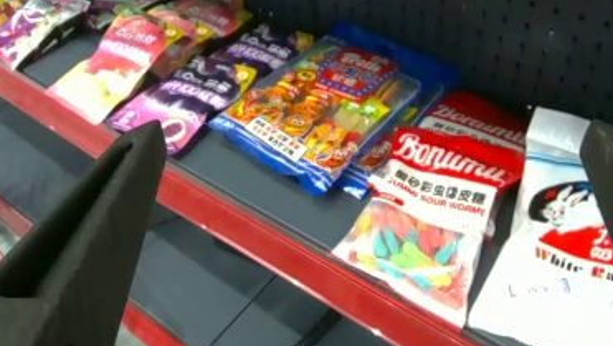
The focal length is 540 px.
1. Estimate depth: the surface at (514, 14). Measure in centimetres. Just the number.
55.8
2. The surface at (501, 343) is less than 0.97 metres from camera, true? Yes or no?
yes
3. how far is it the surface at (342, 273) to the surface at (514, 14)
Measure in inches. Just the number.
12.9
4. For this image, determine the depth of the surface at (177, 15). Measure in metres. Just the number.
0.755
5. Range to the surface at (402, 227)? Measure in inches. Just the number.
18.6
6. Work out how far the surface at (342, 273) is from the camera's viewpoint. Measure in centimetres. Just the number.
47.6
